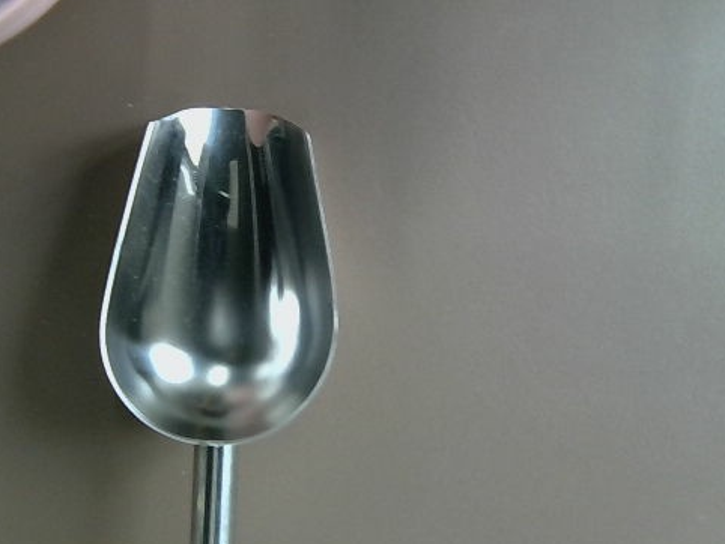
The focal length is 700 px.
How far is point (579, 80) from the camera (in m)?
0.323
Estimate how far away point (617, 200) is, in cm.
33.0
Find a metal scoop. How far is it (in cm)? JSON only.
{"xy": [220, 310], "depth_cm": 30.5}
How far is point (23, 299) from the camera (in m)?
0.320
